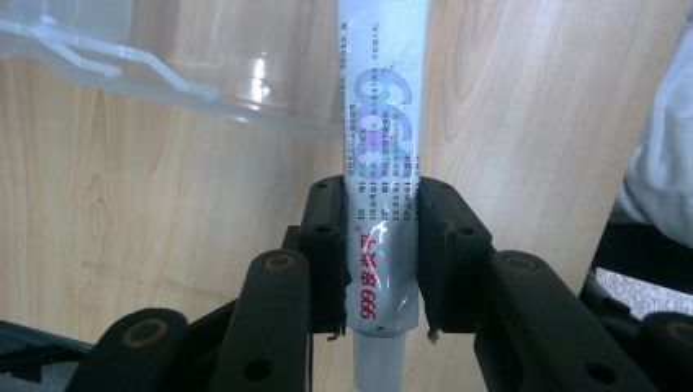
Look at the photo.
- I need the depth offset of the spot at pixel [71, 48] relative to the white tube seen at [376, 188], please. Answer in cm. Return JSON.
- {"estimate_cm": 18.2}
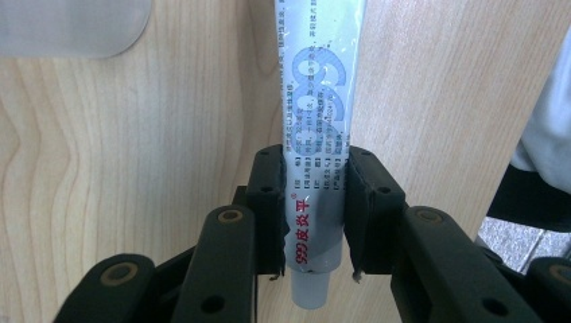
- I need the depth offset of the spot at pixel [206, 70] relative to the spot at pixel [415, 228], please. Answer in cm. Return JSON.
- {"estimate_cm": 6.6}
